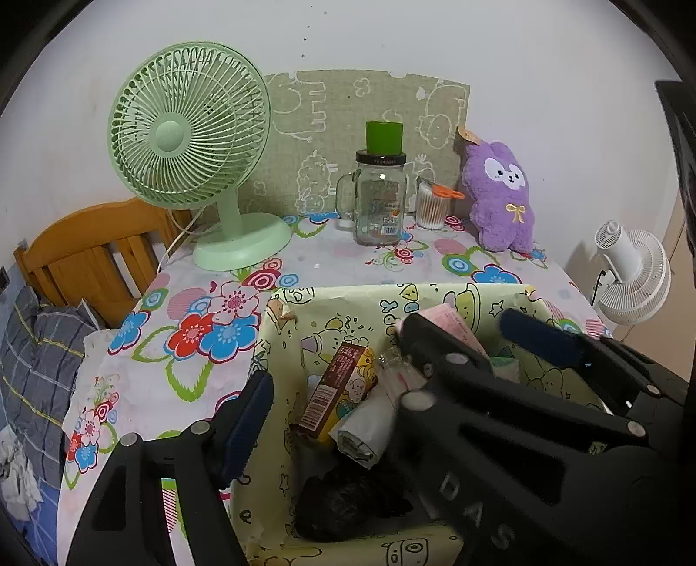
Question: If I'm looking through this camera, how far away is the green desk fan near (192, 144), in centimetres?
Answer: approx. 20.4 cm

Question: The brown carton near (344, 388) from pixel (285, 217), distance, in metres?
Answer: approx. 0.409 m

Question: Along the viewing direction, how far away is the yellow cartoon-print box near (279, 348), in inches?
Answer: approx. 5.9 in

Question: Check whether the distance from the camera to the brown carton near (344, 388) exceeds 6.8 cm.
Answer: yes

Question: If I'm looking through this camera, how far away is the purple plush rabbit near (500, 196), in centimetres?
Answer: approx. 36.6 cm

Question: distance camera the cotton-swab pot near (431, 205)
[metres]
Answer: approx. 0.419 m

